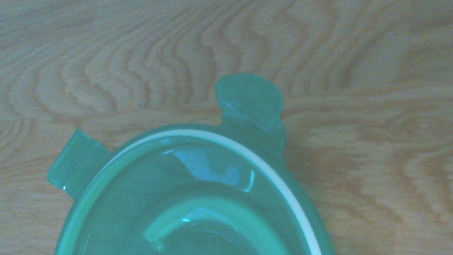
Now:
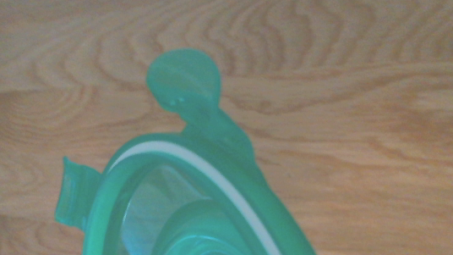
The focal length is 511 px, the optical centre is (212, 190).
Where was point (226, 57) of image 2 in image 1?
[142, 89]
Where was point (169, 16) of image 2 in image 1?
[94, 47]
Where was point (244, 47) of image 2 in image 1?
[157, 79]
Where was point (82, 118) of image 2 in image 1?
[21, 151]
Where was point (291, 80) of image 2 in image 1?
[198, 113]
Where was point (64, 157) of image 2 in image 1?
[6, 191]
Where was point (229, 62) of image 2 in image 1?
[144, 94]
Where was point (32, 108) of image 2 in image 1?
out of view
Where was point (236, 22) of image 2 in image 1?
[150, 53]
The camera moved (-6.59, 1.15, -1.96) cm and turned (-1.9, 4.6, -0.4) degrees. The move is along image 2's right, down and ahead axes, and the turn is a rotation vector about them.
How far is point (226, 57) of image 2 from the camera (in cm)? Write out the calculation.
Same point in image 1: (142, 89)
Lens distortion: small
Corrected for the turn = (142, 89) rotated by (1.9, -4.6, 0.4) degrees = (100, 69)
Shift in x = 100 − 226 = -126 px
Pixels from centre = 100 − 212 = -112 px
Depth = (focal length × move right − pixels from centre × move ahead) ÷ shift = (511 × (-6.59) − (-112) × (-1.96)) ÷ (-126) = (-3367.49 − 219.52) ÷ (-126) = -3587.01 ÷ (-126) = 28.5 cm
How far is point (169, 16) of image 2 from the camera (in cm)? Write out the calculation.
Same point in image 1: (94, 47)
Lens distortion: small
Corrected for the turn = (94, 47) rotated by (1.9, -4.6, 0.4) degrees = (50, 24)
Shift in x = 50 − 169 = -119 px
Pixels from centre = 50 − 212 = -162 px
Depth = (focal length × move right − pixels from centre × move ahead) ÷ shift = (511 × (-6.59) − (-162) × (-1.96)) ÷ (-119) = (-3367.49 − 317.52) ÷ (-119) = -3685.01 ÷ (-119) = 31.0 cm
